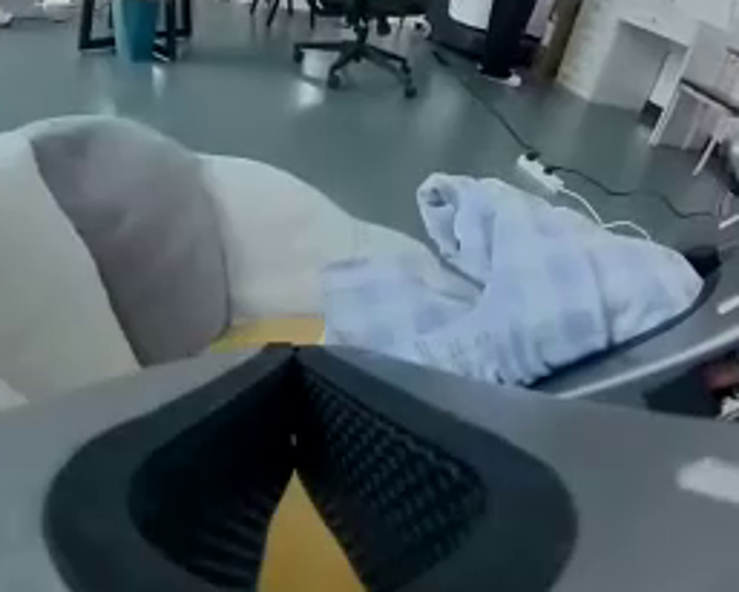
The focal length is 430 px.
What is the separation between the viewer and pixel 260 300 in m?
0.54

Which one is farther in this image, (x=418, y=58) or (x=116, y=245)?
(x=418, y=58)

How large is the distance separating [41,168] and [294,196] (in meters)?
0.34

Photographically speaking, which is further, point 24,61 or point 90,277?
point 24,61

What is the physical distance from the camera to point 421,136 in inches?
60.16

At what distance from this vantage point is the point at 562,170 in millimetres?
1585

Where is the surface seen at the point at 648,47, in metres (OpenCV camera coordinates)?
(1.936, -1.477, 2.408)

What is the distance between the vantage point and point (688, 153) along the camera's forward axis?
88.77 inches

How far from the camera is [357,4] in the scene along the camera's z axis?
60.18 inches

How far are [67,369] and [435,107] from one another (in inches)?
71.48

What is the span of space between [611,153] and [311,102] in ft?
4.60

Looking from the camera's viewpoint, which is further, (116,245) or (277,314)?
(277,314)

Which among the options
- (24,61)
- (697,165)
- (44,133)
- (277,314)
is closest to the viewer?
(44,133)

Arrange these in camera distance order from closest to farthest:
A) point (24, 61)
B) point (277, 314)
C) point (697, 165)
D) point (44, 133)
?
point (44, 133) → point (277, 314) → point (24, 61) → point (697, 165)

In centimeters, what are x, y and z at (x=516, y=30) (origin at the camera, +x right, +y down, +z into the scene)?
(92.4, -147.9, 221.5)

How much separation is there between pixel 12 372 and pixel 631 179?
6.721ft

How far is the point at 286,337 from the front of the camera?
514 mm

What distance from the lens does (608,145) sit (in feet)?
6.53

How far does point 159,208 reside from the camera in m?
0.45

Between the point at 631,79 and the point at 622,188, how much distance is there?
1.57 meters

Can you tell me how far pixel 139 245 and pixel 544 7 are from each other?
3.38 meters

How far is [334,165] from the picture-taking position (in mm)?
1230

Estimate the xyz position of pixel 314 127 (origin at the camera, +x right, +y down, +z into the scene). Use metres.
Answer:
(-0.175, -0.556, 1.380)
